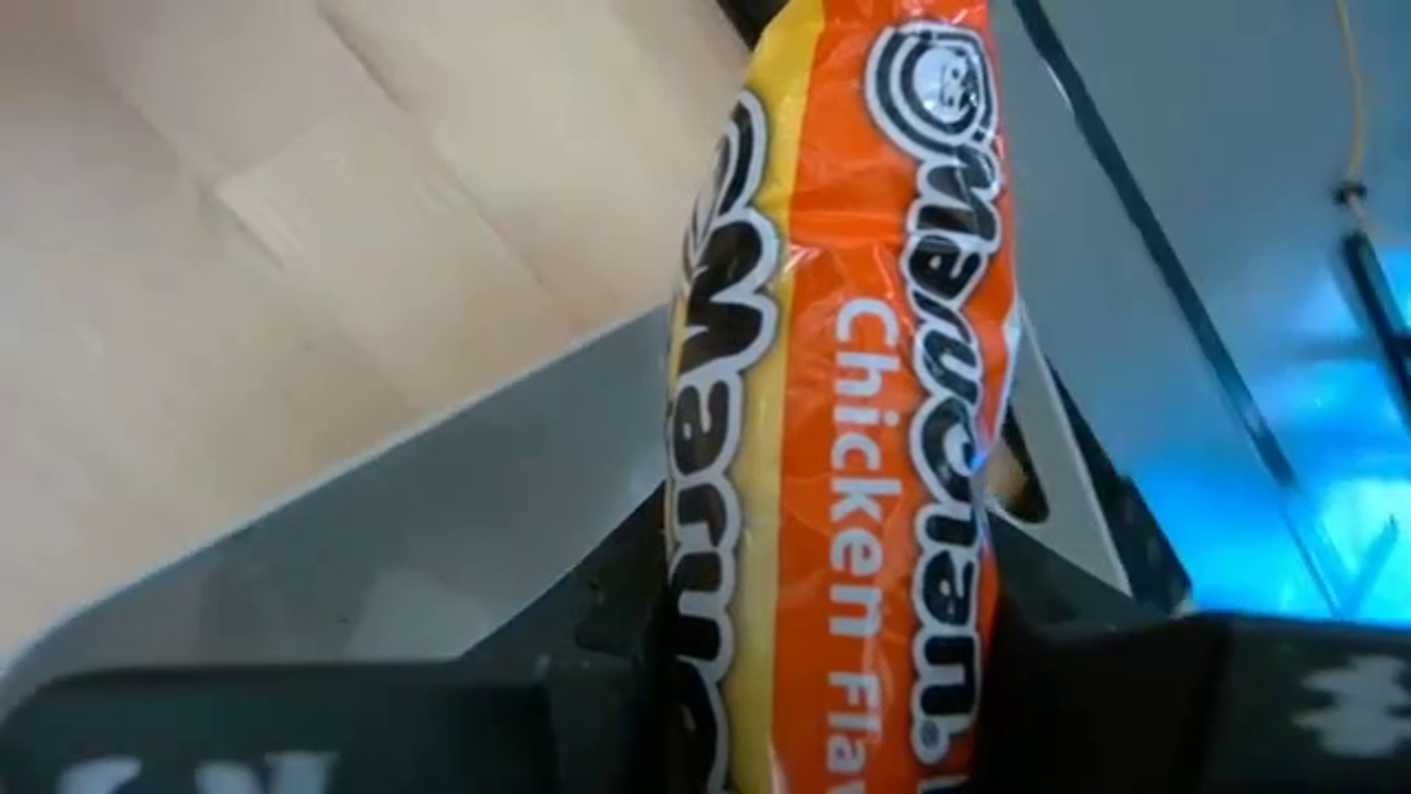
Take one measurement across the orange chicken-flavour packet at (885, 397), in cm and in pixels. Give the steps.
True size ≈ 3.4 cm
Opposite edges: (669, 392), (1008, 400)
Size in the image = √((1008 - 669)² + (400 - 392)²) = 339 px
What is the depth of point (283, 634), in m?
0.169
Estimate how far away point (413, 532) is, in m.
0.182
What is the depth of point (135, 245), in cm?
15.8
